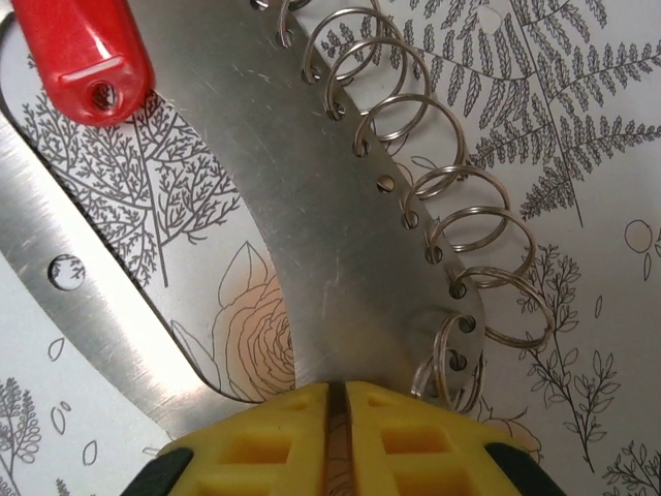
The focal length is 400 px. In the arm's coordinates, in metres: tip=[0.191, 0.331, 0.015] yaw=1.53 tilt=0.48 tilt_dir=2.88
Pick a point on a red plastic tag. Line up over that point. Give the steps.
Red plastic tag: pixel (86, 47)
Spot straight below the gripper: (337, 397)
Gap right in the picture ≈ -0.053 m
Gap up in the picture ≈ 0.079 m
Picture right, in the arm's axes = (cos(yaw), sin(yaw)) = (cos(1.53), sin(1.53)) = (0.041, 0.999)
Picture up, in the arm's axes = (-sin(yaw), cos(yaw)) = (-0.999, 0.041)
Move = gap right * picture right + gap up * picture up = -0.053 * (0.041, 0.999) + 0.079 * (-0.999, 0.041) = (-0.081, -0.050) m
Target = tip + move = (0.191, 0.331) + (-0.081, -0.050) = (0.110, 0.281) m
Distance to move = sqrt((-0.081)^2 + (-0.050)^2) = 0.095 m
Lined up before the move (within 0.02 m)? 0.095 >= 0.02, so no
